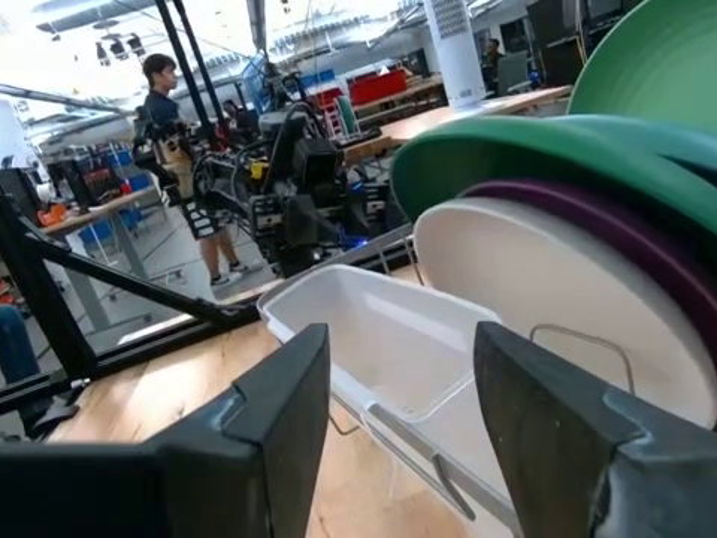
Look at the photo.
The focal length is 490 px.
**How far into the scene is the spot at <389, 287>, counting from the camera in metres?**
0.269 m

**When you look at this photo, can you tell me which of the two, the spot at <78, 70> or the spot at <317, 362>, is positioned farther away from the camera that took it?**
the spot at <78, 70>

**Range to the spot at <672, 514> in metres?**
0.050 m

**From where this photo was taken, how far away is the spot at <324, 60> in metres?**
4.735 m

